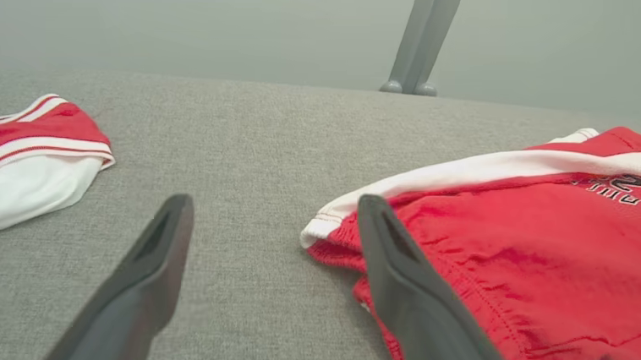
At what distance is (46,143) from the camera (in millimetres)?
227

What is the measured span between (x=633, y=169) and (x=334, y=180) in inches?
8.64

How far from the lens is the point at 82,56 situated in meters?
0.61

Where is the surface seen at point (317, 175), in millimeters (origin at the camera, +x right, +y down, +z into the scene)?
(-2, -3, 286)

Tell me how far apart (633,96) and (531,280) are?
0.85 metres

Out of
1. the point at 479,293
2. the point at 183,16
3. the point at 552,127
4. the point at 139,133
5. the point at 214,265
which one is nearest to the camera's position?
the point at 479,293

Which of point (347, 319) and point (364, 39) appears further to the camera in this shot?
point (364, 39)

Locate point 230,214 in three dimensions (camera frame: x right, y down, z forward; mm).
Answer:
(-53, 21, 242)

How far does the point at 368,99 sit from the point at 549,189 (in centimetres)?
18.8

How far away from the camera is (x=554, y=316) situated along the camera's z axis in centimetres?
19.0

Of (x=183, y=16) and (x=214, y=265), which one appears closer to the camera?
(x=214, y=265)

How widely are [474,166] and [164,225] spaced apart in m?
0.22

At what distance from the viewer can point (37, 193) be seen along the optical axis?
0.21m

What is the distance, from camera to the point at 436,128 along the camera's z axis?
1.249ft

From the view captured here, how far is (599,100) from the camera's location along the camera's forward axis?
0.86 m

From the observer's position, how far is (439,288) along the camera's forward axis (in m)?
0.08

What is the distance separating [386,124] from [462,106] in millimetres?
116

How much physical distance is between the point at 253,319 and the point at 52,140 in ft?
0.54

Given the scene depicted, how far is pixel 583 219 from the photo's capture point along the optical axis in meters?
0.26

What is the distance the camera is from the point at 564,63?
0.79 meters

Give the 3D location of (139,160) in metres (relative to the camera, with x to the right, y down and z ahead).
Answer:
(-0.120, -0.013, 0.263)

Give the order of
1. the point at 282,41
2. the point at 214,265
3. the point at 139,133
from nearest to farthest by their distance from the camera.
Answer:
the point at 214,265
the point at 139,133
the point at 282,41

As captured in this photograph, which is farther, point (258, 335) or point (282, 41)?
point (282, 41)
